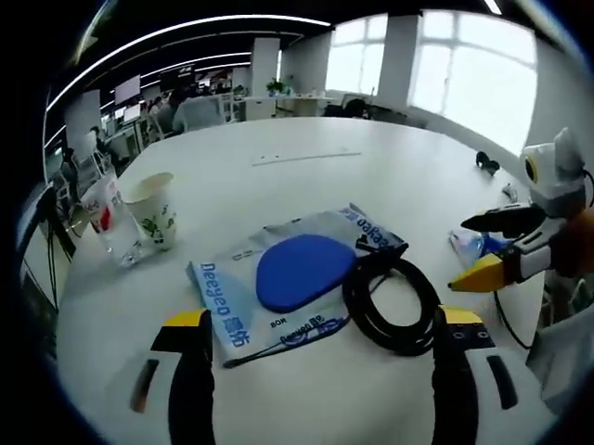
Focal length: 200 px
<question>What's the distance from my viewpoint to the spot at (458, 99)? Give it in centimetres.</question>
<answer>155.0 centimetres</answer>
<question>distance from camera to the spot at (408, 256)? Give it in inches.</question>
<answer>9.0 inches</answer>
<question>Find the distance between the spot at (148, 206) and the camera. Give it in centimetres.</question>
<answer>15.4 centimetres</answer>
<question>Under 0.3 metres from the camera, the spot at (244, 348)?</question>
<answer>yes</answer>
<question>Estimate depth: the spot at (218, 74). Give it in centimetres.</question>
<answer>394.2 centimetres</answer>
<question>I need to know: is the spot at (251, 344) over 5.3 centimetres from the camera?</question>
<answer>yes</answer>
